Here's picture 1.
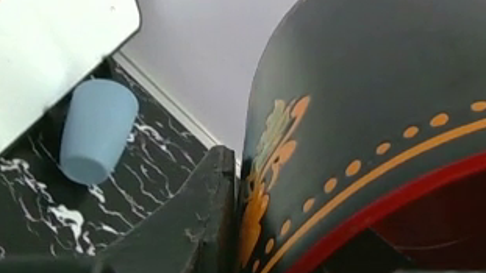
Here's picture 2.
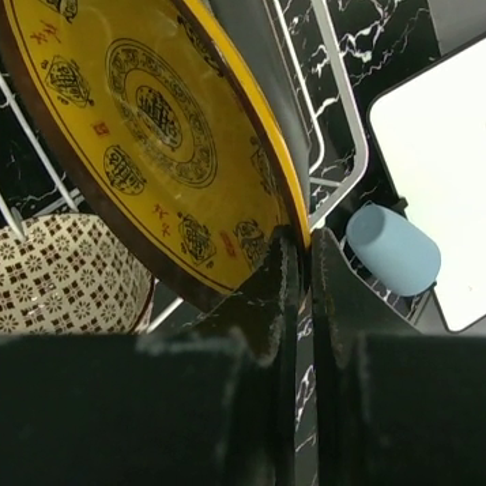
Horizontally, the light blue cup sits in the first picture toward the left.
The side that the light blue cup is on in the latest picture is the right.
